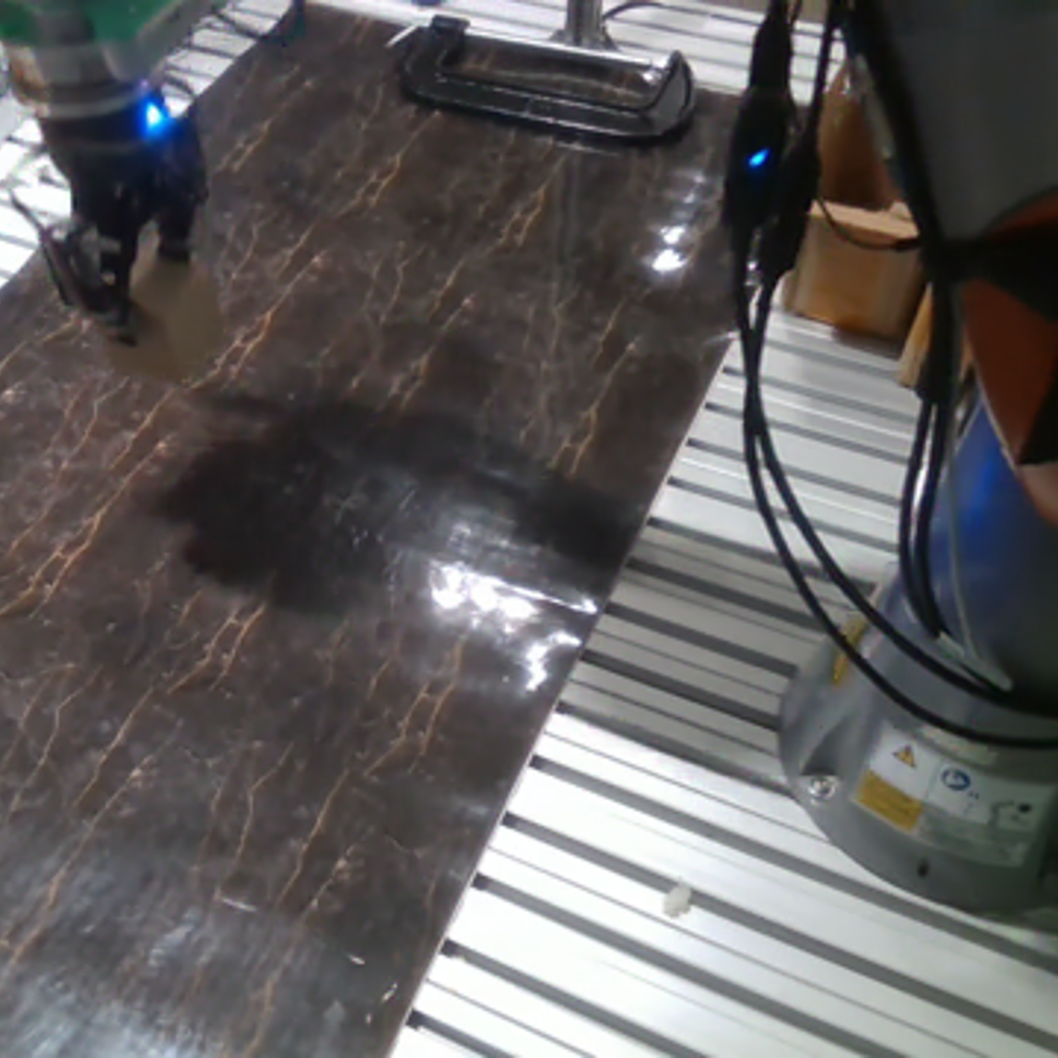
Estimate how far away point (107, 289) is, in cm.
83.9
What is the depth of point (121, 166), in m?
0.781
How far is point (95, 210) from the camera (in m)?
0.800
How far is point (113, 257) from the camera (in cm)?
83.0
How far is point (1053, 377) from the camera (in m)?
0.497
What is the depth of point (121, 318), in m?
0.862
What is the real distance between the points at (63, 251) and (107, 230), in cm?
3.6
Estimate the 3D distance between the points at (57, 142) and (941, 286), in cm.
49.1
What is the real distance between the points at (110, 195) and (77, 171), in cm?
2.7
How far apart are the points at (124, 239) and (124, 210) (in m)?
0.018
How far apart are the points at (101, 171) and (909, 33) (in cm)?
45.7
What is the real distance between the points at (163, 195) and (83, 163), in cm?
7.4
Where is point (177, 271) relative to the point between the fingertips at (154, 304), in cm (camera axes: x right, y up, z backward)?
1.3, 2.5, -1.6
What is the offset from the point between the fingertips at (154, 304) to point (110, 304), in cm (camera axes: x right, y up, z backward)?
-1.8, -0.9, 5.6
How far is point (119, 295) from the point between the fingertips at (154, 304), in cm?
6.2
